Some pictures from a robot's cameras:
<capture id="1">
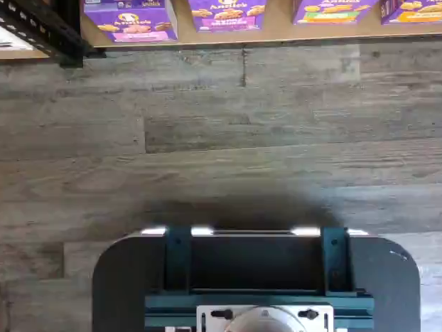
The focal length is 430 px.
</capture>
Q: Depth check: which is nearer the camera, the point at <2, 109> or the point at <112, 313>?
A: the point at <112, 313>
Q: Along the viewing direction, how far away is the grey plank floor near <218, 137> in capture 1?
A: 99.3 cm
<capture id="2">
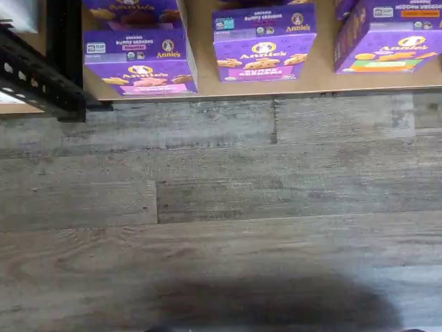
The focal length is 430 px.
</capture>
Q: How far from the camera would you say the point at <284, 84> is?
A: 77.5 cm
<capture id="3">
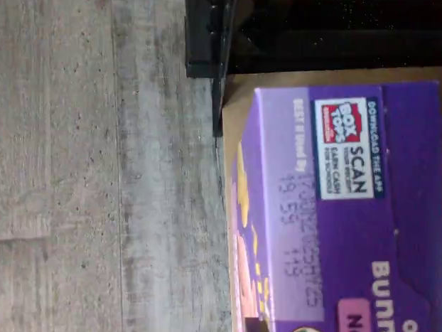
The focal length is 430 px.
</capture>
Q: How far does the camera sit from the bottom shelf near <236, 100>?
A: 31.2 cm
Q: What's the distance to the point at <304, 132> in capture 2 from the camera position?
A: 83.2 cm
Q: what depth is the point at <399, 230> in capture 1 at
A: 97.2 cm
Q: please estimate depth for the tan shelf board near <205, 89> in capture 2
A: 78.2 cm
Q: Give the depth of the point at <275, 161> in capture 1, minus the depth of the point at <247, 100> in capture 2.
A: 14.2 cm
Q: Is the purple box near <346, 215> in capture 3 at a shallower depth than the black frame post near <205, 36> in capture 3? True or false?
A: true
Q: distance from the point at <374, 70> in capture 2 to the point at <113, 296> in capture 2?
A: 62.8 cm
